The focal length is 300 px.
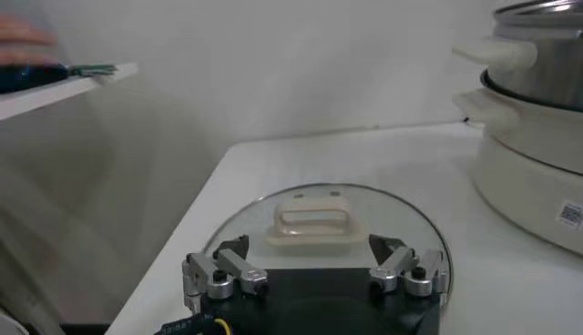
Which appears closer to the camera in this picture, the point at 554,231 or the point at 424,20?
the point at 554,231

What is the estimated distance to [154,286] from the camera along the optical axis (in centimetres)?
34.0

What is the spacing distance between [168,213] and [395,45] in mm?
683

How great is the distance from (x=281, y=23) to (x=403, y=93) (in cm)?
27.6

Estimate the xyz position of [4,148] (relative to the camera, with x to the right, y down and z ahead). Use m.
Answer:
(-0.729, -0.054, 0.745)

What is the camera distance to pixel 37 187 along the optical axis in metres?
0.80

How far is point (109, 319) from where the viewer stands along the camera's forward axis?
1080 mm

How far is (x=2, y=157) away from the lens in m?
0.76

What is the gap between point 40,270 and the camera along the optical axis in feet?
3.19

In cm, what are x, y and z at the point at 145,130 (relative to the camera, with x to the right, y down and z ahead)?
(-34.7, -9.2, 69.3)

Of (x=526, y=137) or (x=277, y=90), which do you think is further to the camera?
(x=277, y=90)

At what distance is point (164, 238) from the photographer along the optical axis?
85.1cm

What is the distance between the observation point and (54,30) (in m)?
0.60

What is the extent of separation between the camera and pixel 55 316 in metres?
1.10

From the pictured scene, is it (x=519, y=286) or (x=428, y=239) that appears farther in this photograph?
(x=428, y=239)

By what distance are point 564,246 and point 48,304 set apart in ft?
4.72

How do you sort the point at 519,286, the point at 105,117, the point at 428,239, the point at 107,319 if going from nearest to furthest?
the point at 519,286, the point at 428,239, the point at 105,117, the point at 107,319

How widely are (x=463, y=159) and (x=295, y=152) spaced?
0.29 metres

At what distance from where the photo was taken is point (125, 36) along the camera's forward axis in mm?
595

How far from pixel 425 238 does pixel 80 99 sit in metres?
0.75

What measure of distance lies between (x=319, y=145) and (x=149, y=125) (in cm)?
39.4

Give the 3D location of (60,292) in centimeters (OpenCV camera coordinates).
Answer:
(-80.8, 42.2, 102.3)

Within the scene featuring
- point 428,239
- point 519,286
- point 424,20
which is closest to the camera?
point 519,286
